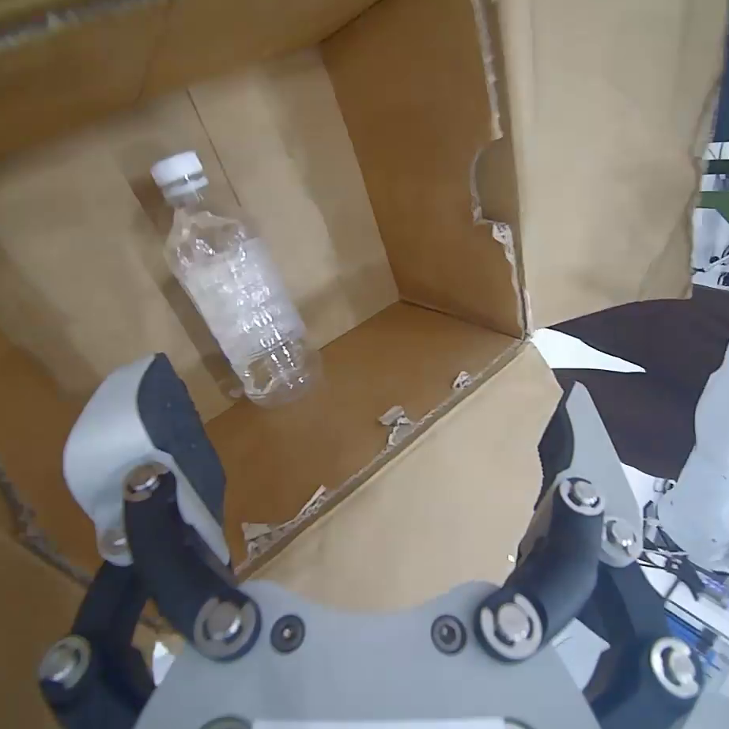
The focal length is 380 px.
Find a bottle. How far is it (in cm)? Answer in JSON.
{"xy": [222, 263], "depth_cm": 25.4}
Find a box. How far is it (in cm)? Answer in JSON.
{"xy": [461, 147], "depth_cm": 23.8}
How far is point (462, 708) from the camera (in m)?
0.051
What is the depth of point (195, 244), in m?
0.247
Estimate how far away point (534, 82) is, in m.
0.200
